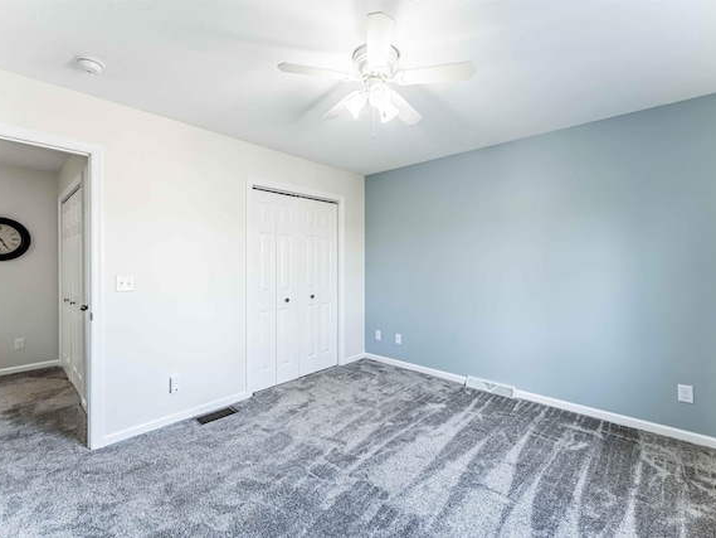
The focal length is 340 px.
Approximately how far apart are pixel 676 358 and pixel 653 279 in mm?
577

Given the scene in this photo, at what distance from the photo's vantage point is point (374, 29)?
133 centimetres

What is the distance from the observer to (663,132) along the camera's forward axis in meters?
2.52

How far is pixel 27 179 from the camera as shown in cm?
374

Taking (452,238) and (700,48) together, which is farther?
(452,238)

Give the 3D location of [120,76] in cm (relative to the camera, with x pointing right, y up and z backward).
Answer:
(-143, 115, -199)

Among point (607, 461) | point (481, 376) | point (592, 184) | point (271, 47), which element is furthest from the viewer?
point (481, 376)

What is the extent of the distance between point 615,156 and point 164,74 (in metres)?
3.25

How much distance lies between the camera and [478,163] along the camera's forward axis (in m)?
3.41

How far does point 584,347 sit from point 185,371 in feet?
10.8

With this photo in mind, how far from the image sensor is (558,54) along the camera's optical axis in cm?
186

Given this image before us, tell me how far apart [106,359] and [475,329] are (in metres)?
3.16

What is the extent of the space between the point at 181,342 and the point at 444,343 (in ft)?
8.46

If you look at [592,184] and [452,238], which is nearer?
[592,184]

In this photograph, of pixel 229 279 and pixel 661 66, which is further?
pixel 229 279

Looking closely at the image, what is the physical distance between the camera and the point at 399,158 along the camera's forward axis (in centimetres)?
366

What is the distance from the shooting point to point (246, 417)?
8.98ft

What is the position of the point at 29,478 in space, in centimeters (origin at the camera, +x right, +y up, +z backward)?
(-190, -121, -190)

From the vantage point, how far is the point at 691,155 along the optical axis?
244 cm

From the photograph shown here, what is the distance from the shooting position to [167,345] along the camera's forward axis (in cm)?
262

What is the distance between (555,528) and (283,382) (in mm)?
2535

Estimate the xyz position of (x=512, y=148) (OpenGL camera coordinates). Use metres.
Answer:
(1.43, 1.12, -3.19)

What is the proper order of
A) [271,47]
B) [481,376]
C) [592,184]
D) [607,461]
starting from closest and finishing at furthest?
1. [271,47]
2. [607,461]
3. [592,184]
4. [481,376]
